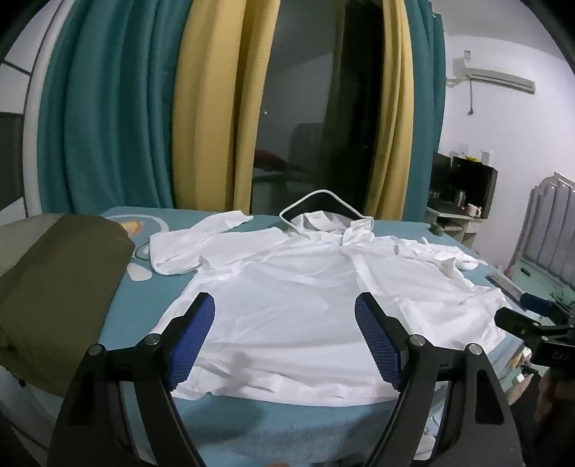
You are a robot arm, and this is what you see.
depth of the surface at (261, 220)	63 cm
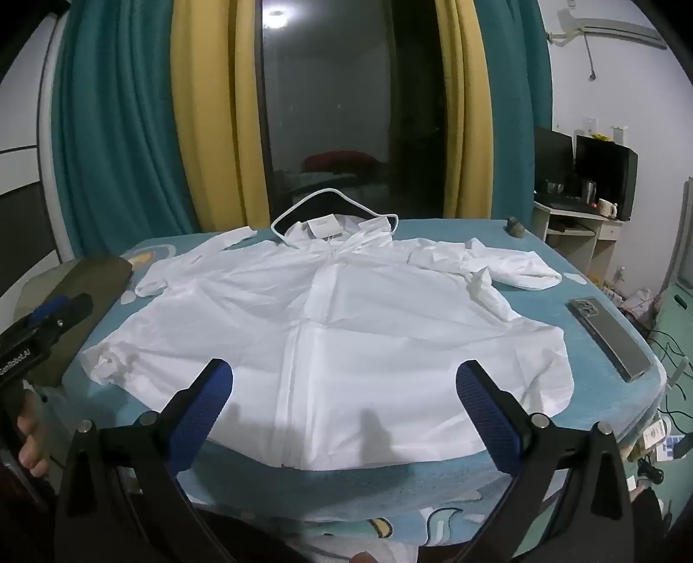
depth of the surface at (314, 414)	19 cm
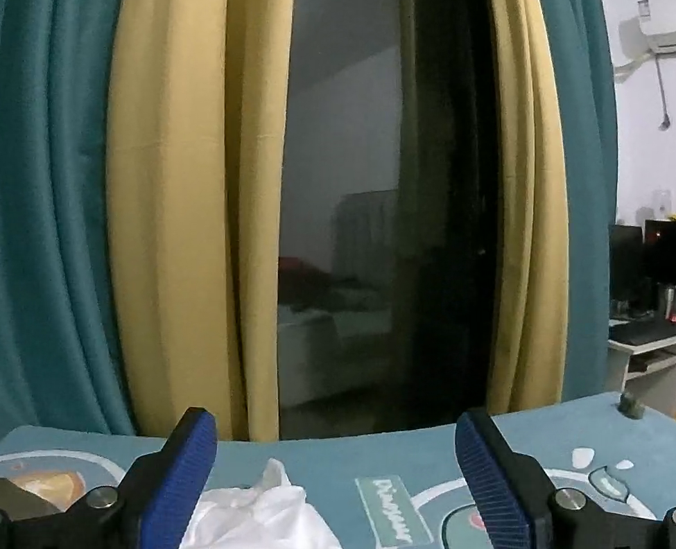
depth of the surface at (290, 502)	36 cm
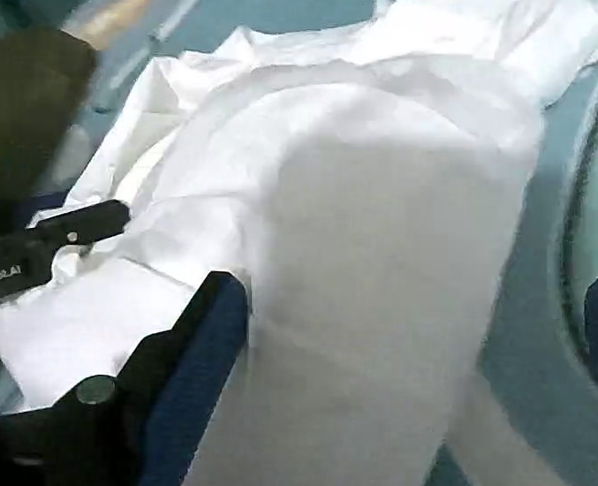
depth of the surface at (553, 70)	19 cm
